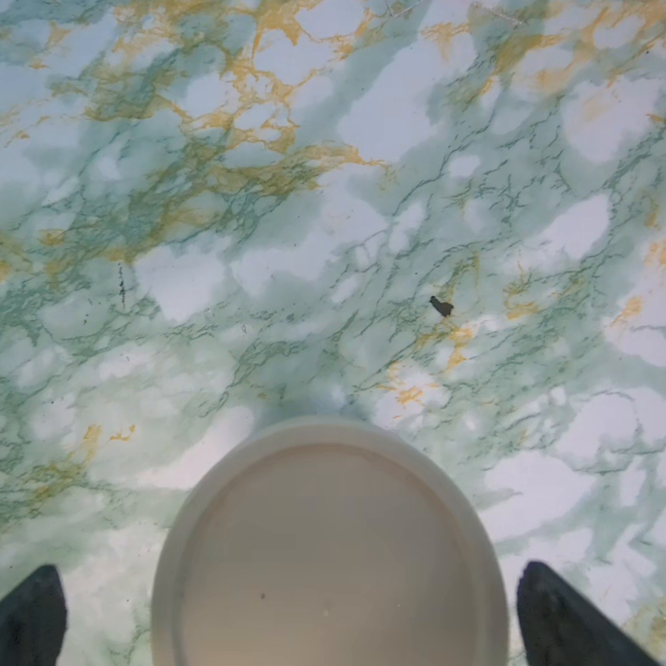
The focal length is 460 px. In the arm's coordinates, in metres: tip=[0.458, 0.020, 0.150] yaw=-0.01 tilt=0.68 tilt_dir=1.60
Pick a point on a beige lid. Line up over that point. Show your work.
Beige lid: pixel (331, 581)
Where the gripper would land: (280, 574)
Gap right in the image ≈ 0.012 m
Gap up in the image ≈ -0.001 m
Image right, in the arm's axes = (cos(yaw), sin(yaw)) = (cos(-0.01), sin(-0.01)) = (1.000, -0.010)
Image up, in the arm's axes = (-sin(yaw), cos(yaw)) = (0.010, 1.000)
Move = gap right * image right + gap up * image up = 0.012 * (1.000, -0.010) + (-0.001) * (0.010, 1.000) = (0.012, -0.001) m
New position = tip + move = (0.458, 0.020) + (0.012, -0.001) = (0.470, 0.019) m
Length of the move = sqrt(0.012^2 + (-0.001)^2) = 0.012 m
Lined up before moving (within 0.02 m)? 0.012 < 0.02, so yes
